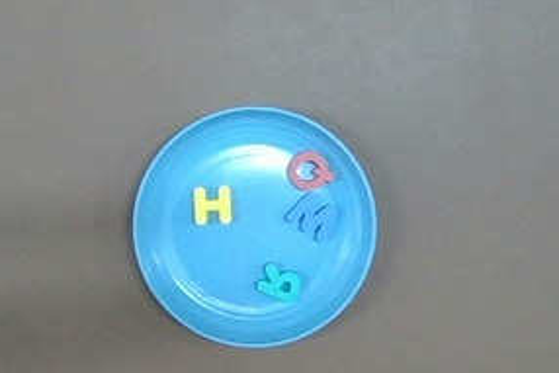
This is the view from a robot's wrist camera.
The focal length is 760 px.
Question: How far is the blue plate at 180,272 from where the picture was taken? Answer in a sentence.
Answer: The camera is separated from the blue plate at 180,272 by 63.6 centimeters.

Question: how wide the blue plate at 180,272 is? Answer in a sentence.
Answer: The blue plate at 180,272 measures 19.9 centimeters across.

